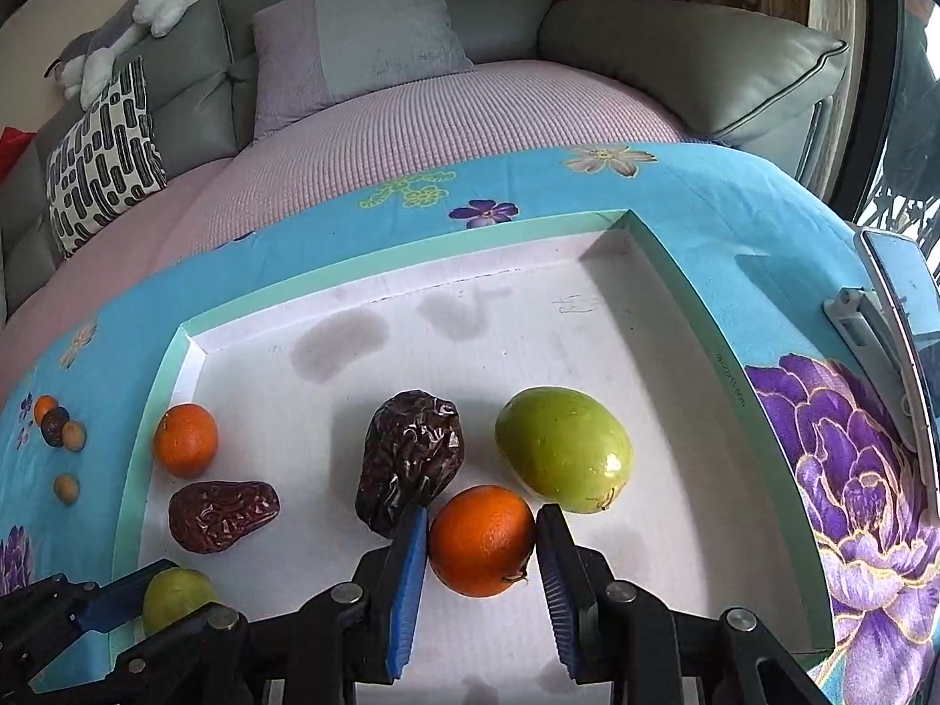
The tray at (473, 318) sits 20.6 centimetres from the camera.
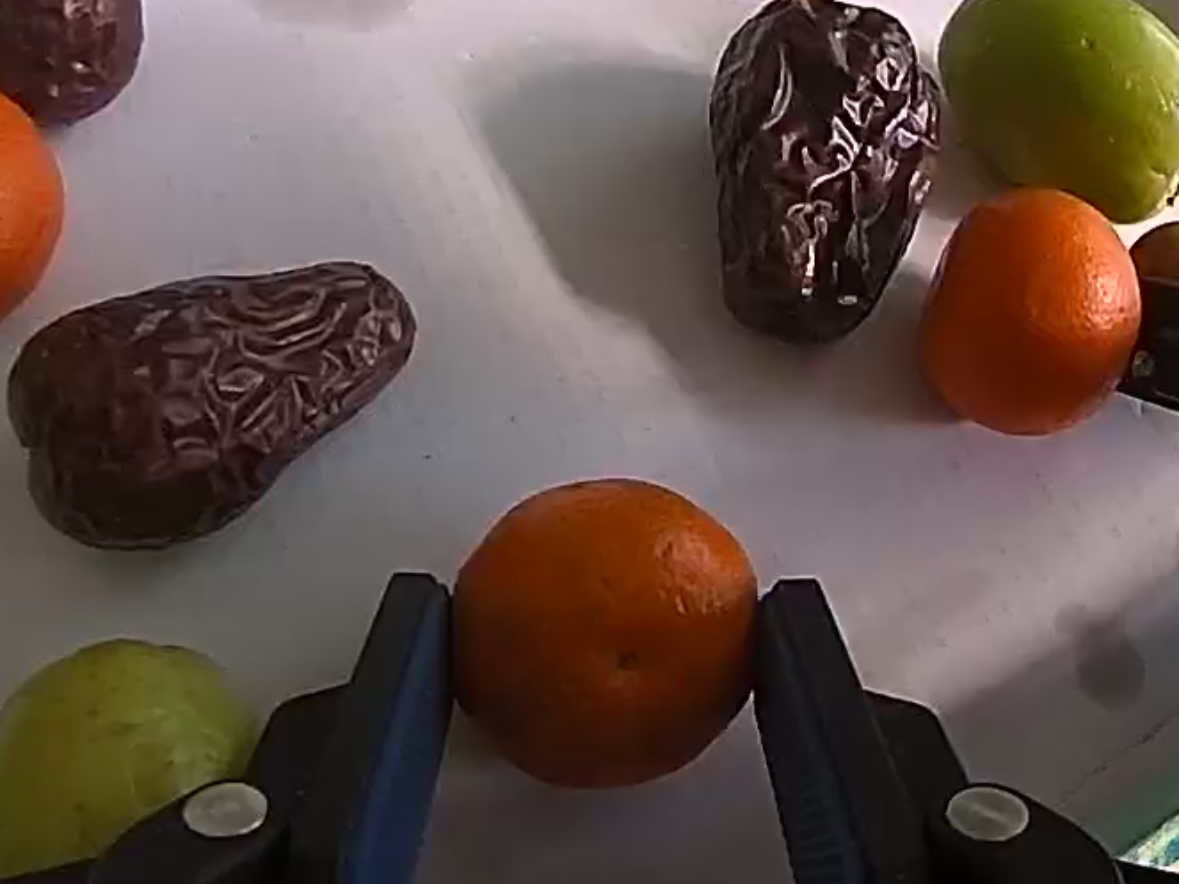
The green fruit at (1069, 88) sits 16.1 centimetres from the camera.
